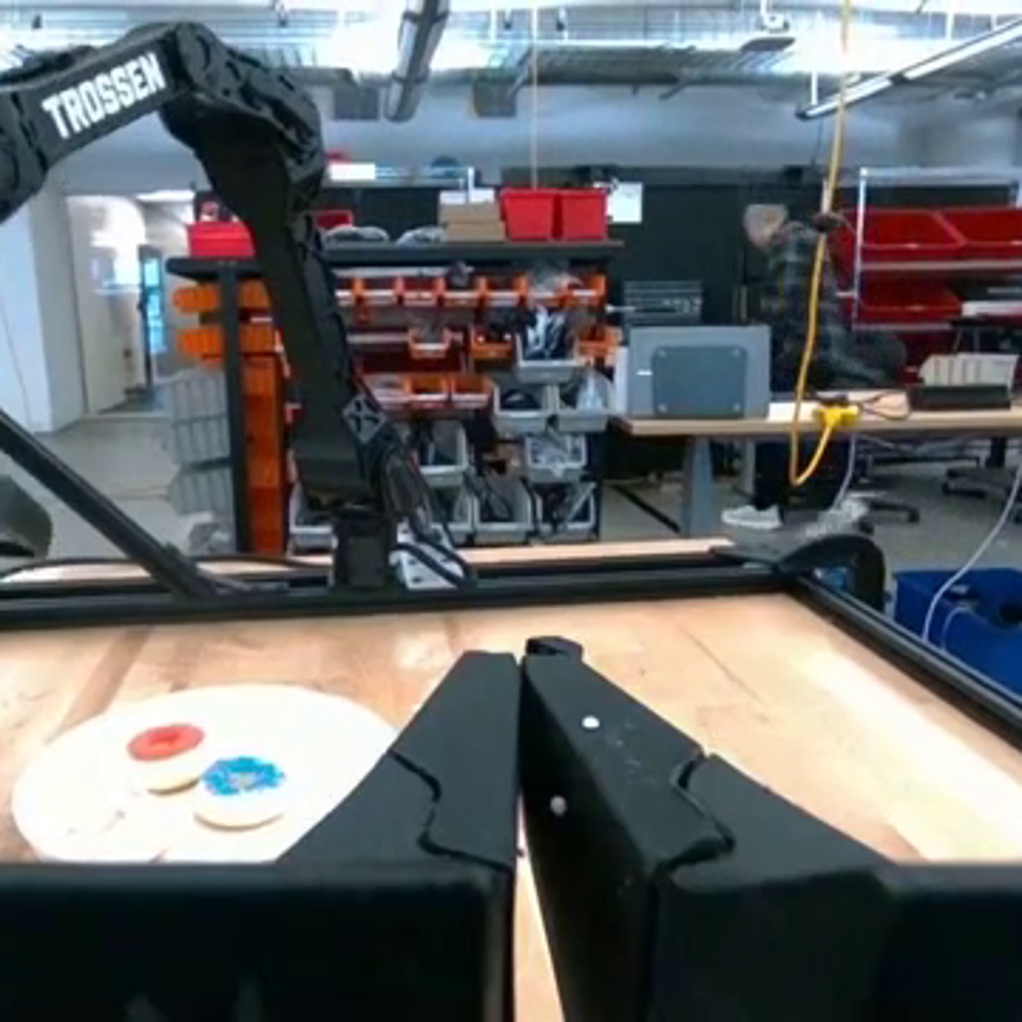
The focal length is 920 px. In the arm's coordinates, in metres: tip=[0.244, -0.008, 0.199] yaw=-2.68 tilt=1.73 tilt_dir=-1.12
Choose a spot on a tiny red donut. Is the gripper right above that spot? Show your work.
Tiny red donut: at (166, 745)
Where the gripper would land: below the picture
Gap right in the picture ≈ -0.157 m
Gap up in the picture ≈ 0.364 m
Picture right, in the arm's axes = (cos(yaw), sin(yaw)) = (cos(-2.68), sin(-2.68)) = (-0.895, -0.445)
Picture up, in the arm's axes = (-sin(yaw), cos(yaw)) = (0.445, -0.895)
Move = gap right * picture right + gap up * picture up = -0.157 * (-0.895, -0.445) + 0.364 * (0.445, -0.895) = (0.302, -0.256) m
New position = tip + move = (0.244, -0.008) + (0.302, -0.256) = (0.546, -0.264) m
Distance to move = sqrt(0.302^2 + (-0.256)^2) = 0.396 m
Lined up (within 0.02 m)? 0.396 >= 0.02, so no
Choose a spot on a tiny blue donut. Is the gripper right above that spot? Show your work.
Tiny blue donut: at (245, 779)
Where the gripper would land: below the picture
Gap right in the picture ≈ -0.108 m
Gap up in the picture ≈ 0.332 m
Picture right, in the arm's axes = (cos(yaw), sin(yaw)) = (cos(-2.68), sin(-2.68)) = (-0.895, -0.445)
Picture up, in the arm's axes = (-sin(yaw), cos(yaw)) = (0.445, -0.895)
Move = gap right * picture right + gap up * picture up = -0.108 * (-0.895, -0.445) + 0.332 * (0.445, -0.895) = (0.244, -0.249) m
New position = tip + move = (0.244, -0.008) + (0.244, -0.249) = (0.488, -0.257) m
Distance to move = sqrt(0.244^2 + (-0.249)^2) = 0.349 m
Lined up (within 0.02 m)? 0.349 >= 0.02, so no
